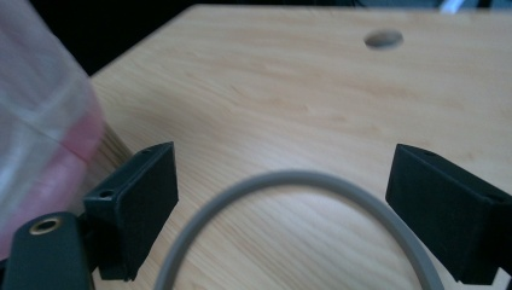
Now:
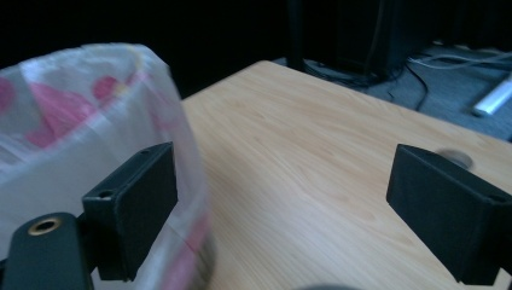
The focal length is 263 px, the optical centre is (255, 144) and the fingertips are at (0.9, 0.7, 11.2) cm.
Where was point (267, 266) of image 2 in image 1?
[200, 180]
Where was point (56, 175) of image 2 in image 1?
out of view
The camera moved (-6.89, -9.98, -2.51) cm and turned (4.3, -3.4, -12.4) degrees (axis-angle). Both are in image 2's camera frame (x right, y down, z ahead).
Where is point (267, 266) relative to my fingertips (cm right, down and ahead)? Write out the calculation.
In image 1: (200, 180)
Lens distortion: small
Corrected for the turn = (200, 180) rotated by (-4.3, 3.4, 12.4) degrees = (207, 189)
Disparity in y = 189 − 266 = -77 px
Pixels from centre = 189 − 144 = 45 px
Depth = (focal length × move down − pixels from centre × move ahead) / disparity = (263 × (-9.98) − 45 × (-2.51)) / (-77) = (-2624.74 − (-112.95)) / (-77) = -2511.79 / (-77) = 32.6 cm
Right of the camera = (x − centre x) × depth / focal length = (267 − 255) × 32.6 / 263 = 1.5 cm
Down from the camera = (y − centre y) × depth / focal length = (266 − 144) × 32.6 / 263 = 15.1 cm
From the fingertips = (right, down, depth) − fingertips = (1.5, 15.1, 32.6) − (0.9, 0.7, 11.2) = (0.6, 14.4, 21.4) cm
Between the fingers? no
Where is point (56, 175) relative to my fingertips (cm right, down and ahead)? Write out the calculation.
In image 1: out of view, so can't triangulate
Estimated depth ≈ 14.0 cm
Right of the camera = (x − centre x) × depth / focal length = (56 − 255) × 14.0 / 263 = -10.6 cm
Down from the camera = (y − centre y) × depth / focal length = (175 − 144) × 14.0 / 263 = 1.7 cm
From the fingertips = (right, down, depth) − fingertips = (-10.6, 1.7, 14.0) − (0.9, 0.7, 11.2) = (-11.5, 1.0, 2.8) cm
Between the fingers? no
